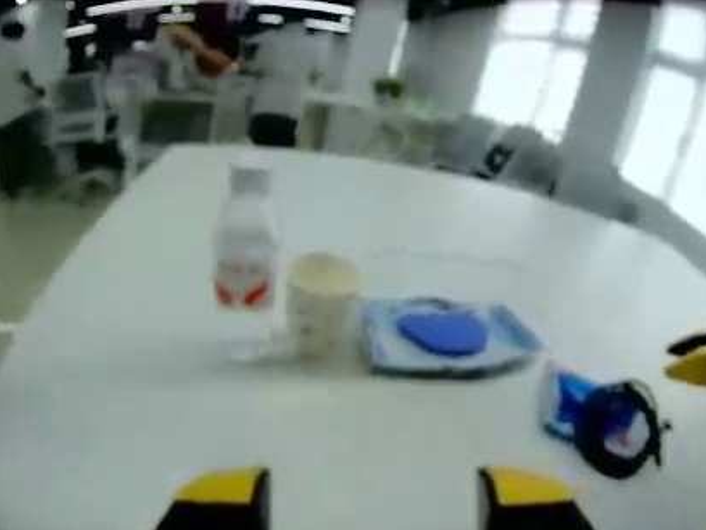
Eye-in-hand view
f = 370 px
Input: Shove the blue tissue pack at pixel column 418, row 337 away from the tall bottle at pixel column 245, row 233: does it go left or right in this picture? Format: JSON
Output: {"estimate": "right"}
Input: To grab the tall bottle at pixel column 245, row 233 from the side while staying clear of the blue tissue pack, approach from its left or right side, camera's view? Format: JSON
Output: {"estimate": "left"}
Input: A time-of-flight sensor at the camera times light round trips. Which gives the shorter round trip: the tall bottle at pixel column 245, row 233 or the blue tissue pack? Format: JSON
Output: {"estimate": "the tall bottle"}
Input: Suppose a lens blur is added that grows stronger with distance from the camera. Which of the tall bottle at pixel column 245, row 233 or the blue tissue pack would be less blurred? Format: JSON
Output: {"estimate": "the tall bottle"}
